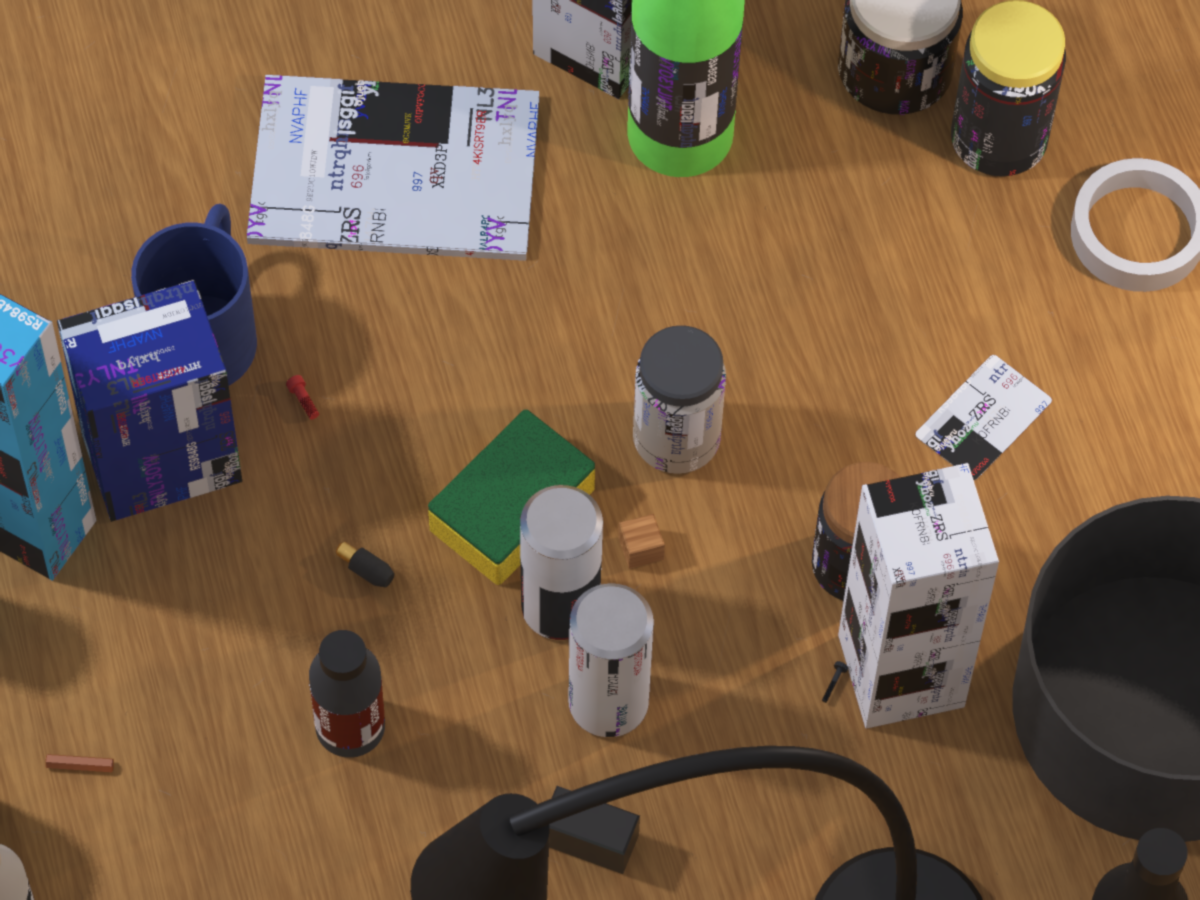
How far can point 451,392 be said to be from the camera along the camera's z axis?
275.6 cm

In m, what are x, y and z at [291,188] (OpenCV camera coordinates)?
(-0.218, -0.185, 2.818)

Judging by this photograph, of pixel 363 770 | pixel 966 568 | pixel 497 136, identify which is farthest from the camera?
pixel 497 136

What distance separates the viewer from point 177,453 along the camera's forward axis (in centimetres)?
265.4

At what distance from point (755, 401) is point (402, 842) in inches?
15.90

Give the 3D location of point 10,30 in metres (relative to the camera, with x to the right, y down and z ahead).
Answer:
(-0.427, -0.304, 2.887)

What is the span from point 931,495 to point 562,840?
1.112 ft

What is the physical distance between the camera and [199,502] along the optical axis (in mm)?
2715

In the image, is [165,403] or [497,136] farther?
[497,136]

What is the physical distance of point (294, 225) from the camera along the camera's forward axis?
280.4 cm

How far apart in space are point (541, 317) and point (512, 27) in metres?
0.24

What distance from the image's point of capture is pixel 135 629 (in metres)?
2.67

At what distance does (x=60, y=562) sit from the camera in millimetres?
2682

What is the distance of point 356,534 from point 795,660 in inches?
12.20

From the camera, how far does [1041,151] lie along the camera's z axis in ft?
9.29

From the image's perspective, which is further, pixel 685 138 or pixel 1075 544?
pixel 685 138

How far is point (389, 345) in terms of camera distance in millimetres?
2773
